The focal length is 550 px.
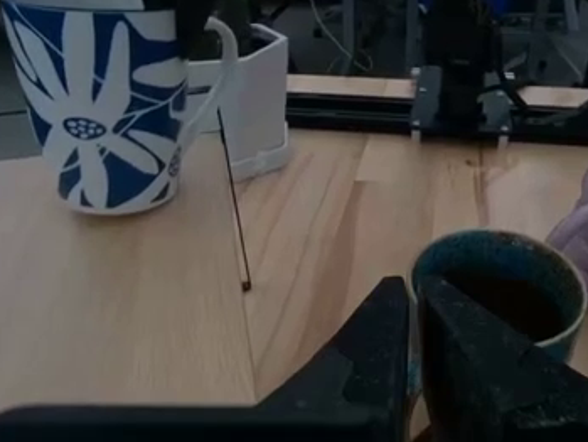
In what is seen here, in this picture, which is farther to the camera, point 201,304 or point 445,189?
point 445,189

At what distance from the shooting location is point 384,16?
3336 millimetres

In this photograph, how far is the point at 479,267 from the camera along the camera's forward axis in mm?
342

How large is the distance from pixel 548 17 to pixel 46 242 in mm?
2838

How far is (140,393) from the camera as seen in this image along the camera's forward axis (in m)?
0.218

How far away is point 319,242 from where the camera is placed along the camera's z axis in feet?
1.718

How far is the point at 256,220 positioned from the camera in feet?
1.843

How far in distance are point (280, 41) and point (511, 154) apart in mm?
297

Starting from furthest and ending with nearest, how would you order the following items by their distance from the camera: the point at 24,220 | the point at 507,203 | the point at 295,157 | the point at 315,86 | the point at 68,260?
the point at 315,86, the point at 295,157, the point at 507,203, the point at 24,220, the point at 68,260

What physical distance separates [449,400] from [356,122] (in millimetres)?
641

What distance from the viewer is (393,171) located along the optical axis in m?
0.616

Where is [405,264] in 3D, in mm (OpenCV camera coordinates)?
(101, 39, 486)

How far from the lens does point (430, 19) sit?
578 millimetres

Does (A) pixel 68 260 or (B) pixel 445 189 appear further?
(B) pixel 445 189

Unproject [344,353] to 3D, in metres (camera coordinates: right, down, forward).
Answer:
(0.007, 0.017, 0.072)

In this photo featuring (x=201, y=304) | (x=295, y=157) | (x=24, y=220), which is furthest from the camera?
(x=295, y=157)

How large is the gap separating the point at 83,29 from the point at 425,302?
0.220m

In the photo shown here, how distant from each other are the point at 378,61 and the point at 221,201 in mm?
2956

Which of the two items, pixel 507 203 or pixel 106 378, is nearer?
pixel 106 378

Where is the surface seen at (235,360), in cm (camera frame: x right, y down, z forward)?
(-2.3, 5.6, 22.7)

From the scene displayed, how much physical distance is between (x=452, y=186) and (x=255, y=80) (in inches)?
9.33

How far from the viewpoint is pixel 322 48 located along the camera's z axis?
3.344 metres

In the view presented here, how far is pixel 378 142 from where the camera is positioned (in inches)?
26.44
